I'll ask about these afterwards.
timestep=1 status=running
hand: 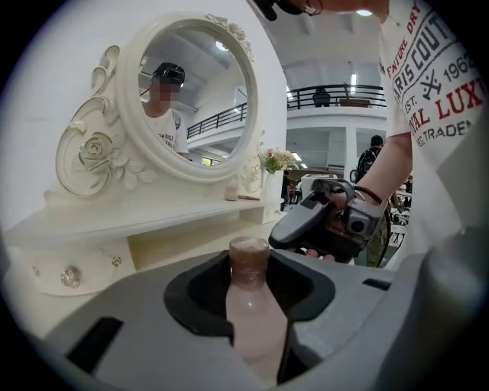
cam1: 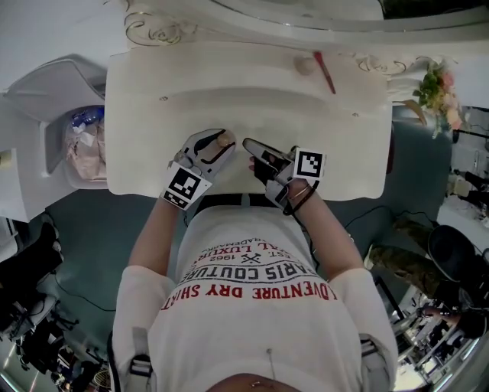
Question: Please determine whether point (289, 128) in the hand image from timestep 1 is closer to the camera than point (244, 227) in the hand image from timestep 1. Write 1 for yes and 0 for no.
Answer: 0

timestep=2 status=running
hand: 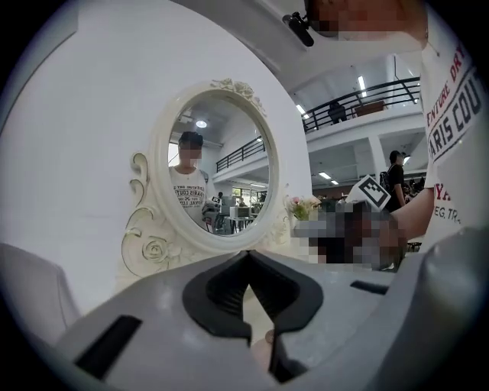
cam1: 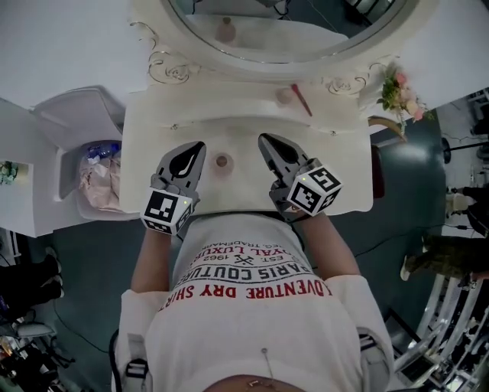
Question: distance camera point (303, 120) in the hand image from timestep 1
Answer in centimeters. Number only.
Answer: 244.0

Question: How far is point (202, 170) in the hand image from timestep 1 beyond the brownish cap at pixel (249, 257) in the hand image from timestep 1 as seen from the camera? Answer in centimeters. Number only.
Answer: 22.6

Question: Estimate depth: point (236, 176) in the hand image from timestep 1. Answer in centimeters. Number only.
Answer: 44.7

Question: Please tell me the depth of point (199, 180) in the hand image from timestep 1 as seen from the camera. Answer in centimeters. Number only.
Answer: 30.6

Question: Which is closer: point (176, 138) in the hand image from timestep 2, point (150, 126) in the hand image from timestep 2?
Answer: point (150, 126) in the hand image from timestep 2

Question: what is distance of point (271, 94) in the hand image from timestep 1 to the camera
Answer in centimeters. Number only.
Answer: 58.9

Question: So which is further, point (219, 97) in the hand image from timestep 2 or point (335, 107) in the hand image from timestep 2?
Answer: point (335, 107) in the hand image from timestep 2

